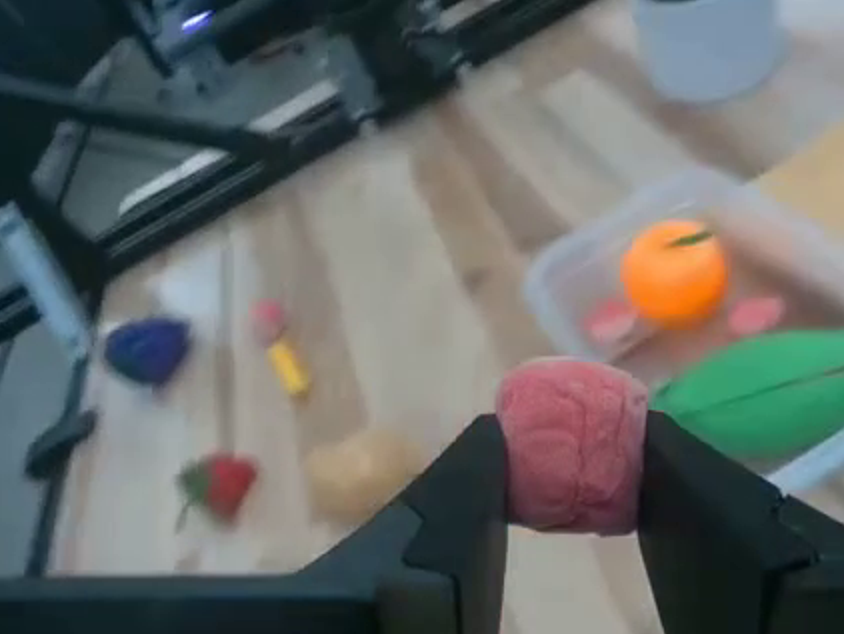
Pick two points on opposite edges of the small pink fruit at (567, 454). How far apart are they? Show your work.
Real size ≈ 2.5 cm
Opposite edges: (563, 530), (574, 360)
Size in the image = √((574 − 563)² + (530 − 360)²) = 170 px
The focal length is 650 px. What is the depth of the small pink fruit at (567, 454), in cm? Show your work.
Distance from the camera = focal length × real size / size in the image = 650 × 2.5 / 170 = 9.6 cm
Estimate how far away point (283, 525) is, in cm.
36.4
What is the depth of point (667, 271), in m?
0.31
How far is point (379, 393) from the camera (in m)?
0.40
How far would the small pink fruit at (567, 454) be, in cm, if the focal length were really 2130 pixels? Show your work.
Distance from the camera = focal length × real size / size in the image = 2130 × 2.5 / 170 = 31.3 cm
